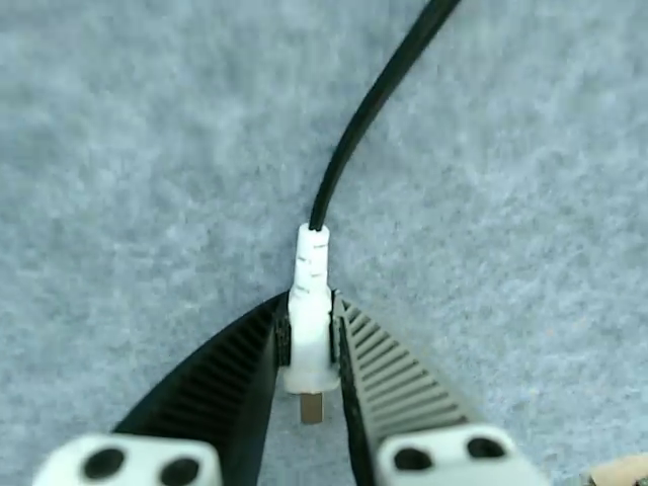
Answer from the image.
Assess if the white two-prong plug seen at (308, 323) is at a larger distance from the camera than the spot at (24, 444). No
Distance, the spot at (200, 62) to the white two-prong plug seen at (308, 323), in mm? 67
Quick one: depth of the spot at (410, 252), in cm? 12.1
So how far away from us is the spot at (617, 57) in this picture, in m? 0.100
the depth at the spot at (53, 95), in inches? 3.6
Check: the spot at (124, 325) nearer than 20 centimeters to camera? Yes
